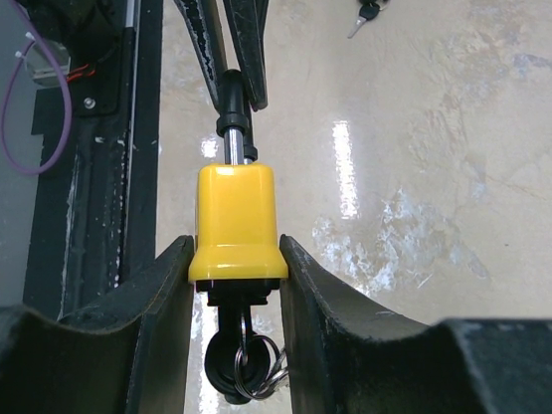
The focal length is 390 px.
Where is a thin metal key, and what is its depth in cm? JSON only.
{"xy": [369, 11], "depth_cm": 47.1}
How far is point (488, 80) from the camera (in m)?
0.430
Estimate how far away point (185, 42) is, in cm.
50.6
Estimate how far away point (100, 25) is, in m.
0.467
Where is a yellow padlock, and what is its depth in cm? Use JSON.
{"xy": [237, 231], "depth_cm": 11.0}
